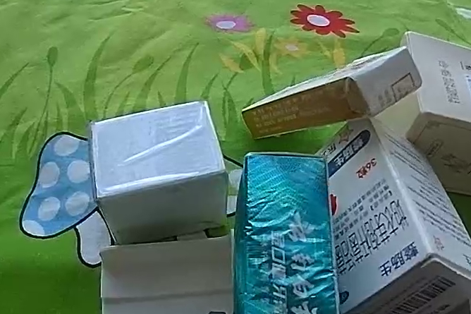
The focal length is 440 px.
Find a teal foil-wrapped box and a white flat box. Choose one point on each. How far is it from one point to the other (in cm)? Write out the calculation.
Teal foil-wrapped box: pixel (285, 281), depth ≈ 11.0 cm
White flat box: pixel (156, 309), depth ≈ 15.4 cm
Gap across the image ≈ 5.1 cm
Depth gap = 15.4 - 11.0 = 4.4 cm
Distance = sqrt(gap across the image^2 + depth gap^2) = sqrt(5.1^2 + 4.4^2) = 6.7 cm
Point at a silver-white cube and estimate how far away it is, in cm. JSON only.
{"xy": [156, 168], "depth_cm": 13.6}
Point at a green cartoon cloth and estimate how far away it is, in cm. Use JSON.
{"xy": [8, 161], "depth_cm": 17.1}
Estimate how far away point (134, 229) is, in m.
0.148
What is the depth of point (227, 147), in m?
0.193
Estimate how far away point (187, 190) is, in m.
0.139
